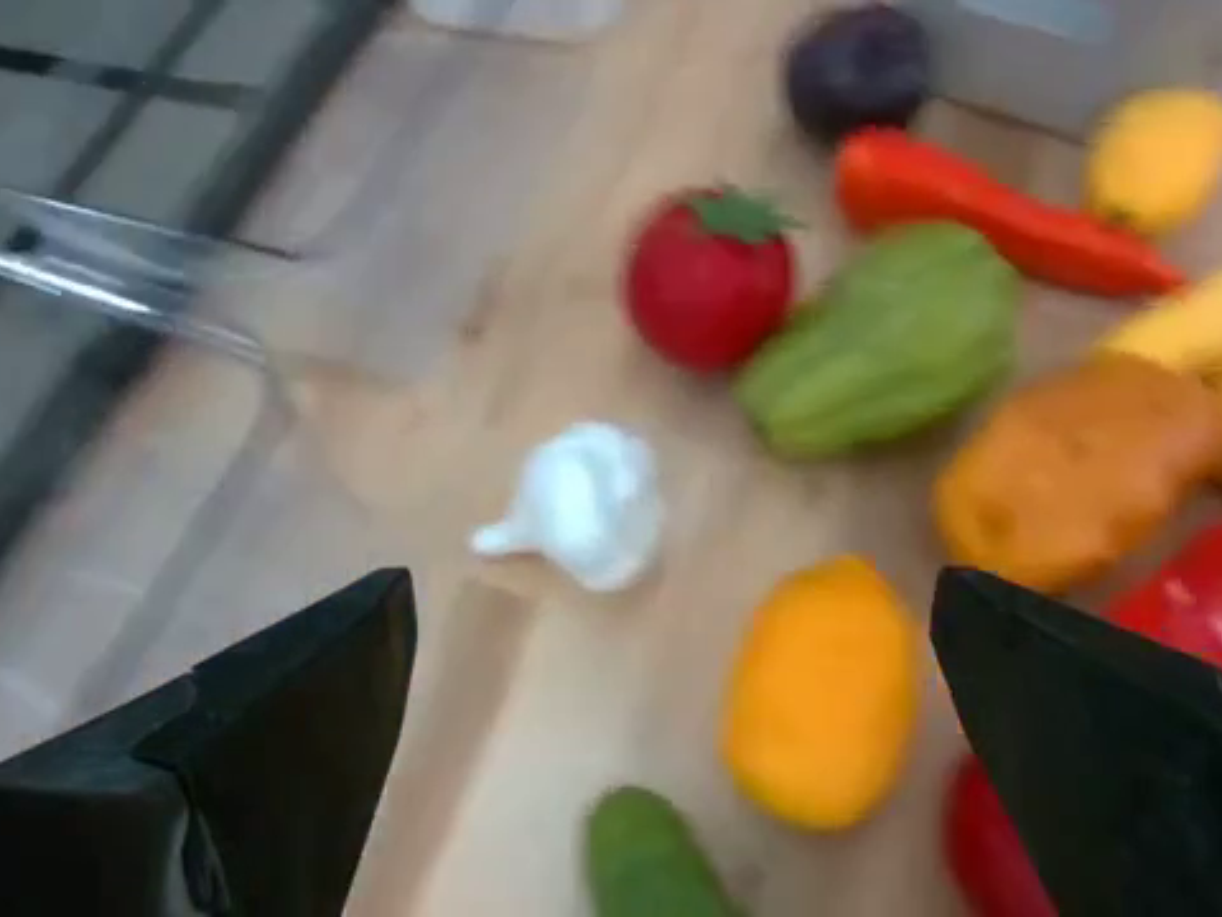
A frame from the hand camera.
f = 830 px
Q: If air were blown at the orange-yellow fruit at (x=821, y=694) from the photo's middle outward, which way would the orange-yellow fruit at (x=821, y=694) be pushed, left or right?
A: Right.
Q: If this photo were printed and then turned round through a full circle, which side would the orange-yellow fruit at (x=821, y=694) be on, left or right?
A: Right.
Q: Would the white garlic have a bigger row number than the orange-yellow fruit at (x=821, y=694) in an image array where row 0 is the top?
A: No.
